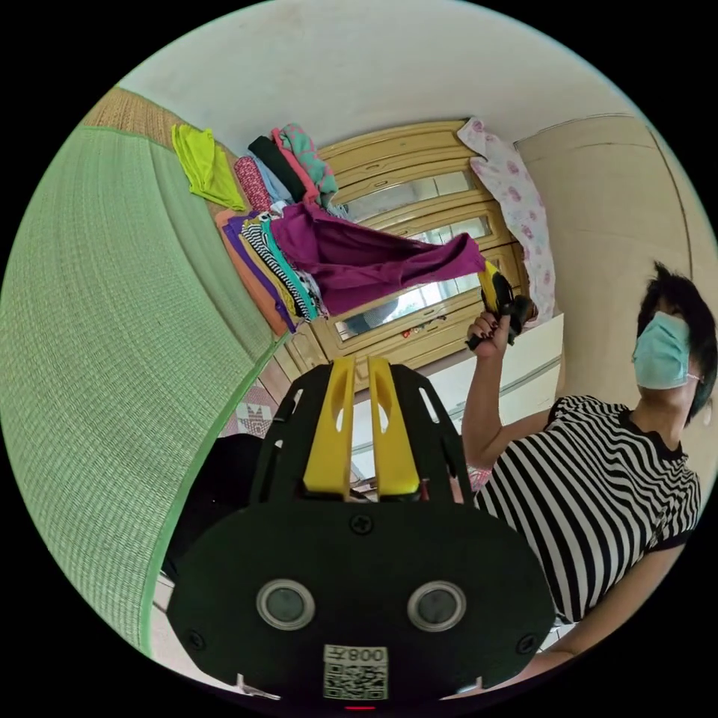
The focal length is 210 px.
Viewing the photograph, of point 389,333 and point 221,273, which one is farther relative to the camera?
point 389,333

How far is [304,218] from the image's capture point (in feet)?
1.824

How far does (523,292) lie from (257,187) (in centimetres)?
204.2

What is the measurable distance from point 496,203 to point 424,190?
0.600m

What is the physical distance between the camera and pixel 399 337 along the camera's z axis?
166.8 cm

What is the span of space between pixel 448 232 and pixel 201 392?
168.5cm

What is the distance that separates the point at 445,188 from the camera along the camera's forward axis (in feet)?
3.618

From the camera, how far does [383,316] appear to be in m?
1.598

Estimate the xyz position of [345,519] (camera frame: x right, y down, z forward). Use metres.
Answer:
(-0.005, 0.041, 0.048)

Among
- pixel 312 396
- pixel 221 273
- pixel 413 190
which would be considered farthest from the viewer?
pixel 413 190

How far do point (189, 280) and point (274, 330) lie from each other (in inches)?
12.60

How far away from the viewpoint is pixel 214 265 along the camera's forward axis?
0.436 metres

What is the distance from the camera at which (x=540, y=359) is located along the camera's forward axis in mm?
1701

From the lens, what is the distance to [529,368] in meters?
1.751

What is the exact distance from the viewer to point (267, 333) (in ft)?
2.006

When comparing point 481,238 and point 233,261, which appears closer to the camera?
point 233,261

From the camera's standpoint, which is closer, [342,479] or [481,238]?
[342,479]

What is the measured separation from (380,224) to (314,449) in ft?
4.991

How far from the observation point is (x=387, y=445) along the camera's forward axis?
75 millimetres

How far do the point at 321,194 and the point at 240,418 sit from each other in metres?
1.272

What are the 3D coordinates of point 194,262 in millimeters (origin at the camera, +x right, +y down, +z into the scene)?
(-391, -241, 367)

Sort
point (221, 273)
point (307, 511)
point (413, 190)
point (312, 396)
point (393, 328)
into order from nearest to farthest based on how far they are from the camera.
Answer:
point (307, 511) → point (312, 396) → point (221, 273) → point (413, 190) → point (393, 328)

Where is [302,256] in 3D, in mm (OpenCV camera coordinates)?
(-182, -335, 581)
